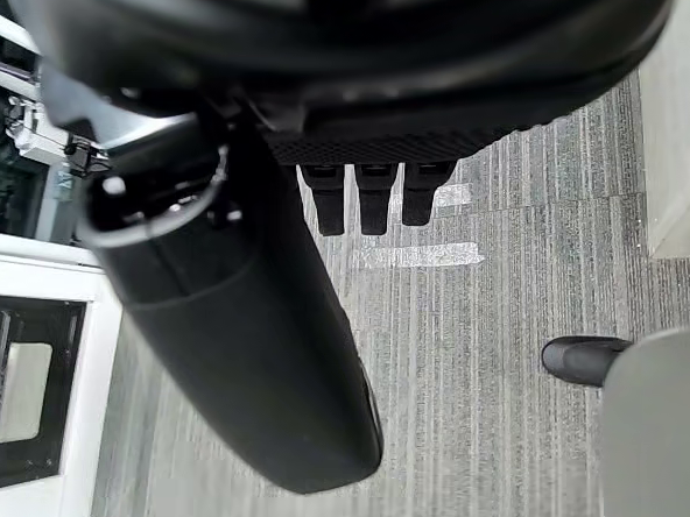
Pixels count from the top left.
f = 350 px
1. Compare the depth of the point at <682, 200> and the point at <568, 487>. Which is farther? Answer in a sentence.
The point at <568, 487> is further away.
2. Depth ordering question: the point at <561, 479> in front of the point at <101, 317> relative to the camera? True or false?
True.
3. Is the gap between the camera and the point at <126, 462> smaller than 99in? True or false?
True.
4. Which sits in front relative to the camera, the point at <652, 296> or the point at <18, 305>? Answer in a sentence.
The point at <652, 296> is nearer.
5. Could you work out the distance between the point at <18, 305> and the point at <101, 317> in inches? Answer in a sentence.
My estimate is 9.3in.
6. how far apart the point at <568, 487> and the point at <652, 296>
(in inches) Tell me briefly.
11.8in
